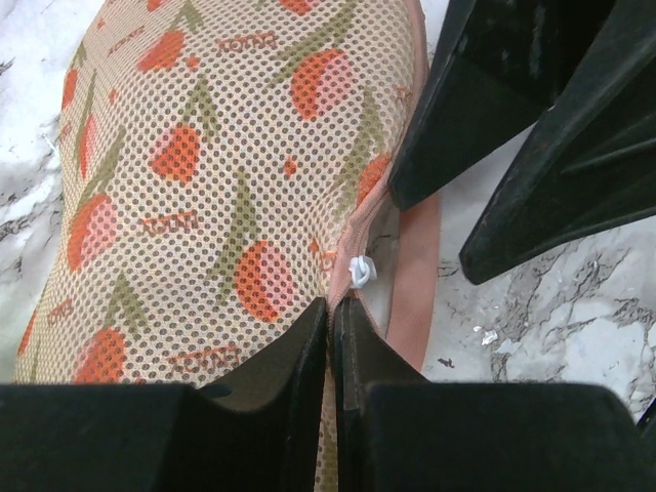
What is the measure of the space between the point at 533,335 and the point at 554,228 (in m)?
0.122

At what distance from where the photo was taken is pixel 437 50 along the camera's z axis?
0.141 meters

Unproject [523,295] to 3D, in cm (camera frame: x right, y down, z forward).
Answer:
(10.2, 2.6, 22.4)

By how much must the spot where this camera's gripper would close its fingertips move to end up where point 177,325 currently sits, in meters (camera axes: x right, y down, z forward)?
(-0.052, 0.007, 0.004)

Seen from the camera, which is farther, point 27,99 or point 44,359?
point 27,99

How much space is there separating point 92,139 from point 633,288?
265 mm

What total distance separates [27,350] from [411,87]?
7.07 inches

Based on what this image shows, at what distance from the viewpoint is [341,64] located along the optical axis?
0.168m

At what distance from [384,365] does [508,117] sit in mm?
110

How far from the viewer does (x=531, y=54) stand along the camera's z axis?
143 mm

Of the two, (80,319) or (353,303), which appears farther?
(80,319)

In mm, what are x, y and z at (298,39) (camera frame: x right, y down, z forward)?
(-11, -80, 173)

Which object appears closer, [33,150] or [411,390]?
[411,390]

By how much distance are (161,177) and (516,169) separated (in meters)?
0.121

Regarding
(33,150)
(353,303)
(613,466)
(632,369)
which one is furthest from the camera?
(33,150)

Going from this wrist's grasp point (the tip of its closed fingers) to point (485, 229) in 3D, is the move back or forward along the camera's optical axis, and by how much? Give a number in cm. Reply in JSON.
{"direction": "back", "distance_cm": 3.5}

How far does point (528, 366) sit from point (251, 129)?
0.570ft

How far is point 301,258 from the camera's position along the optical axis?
0.159 m

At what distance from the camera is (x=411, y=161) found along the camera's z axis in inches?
5.83

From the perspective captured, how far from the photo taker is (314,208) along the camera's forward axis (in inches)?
6.31

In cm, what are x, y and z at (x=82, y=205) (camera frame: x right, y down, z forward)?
(-9.2, -1.5, 17.2)

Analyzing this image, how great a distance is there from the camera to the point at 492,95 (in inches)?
5.77

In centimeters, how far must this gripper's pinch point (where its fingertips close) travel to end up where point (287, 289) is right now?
1.9

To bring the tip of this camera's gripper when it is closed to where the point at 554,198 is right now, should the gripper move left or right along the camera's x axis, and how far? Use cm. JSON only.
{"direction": "right", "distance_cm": 5.7}

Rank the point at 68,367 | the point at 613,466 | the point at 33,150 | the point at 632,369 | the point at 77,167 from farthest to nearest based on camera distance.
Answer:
the point at 33,150
the point at 632,369
the point at 77,167
the point at 68,367
the point at 613,466

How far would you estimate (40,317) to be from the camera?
0.573 feet

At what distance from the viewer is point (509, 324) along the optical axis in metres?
0.222
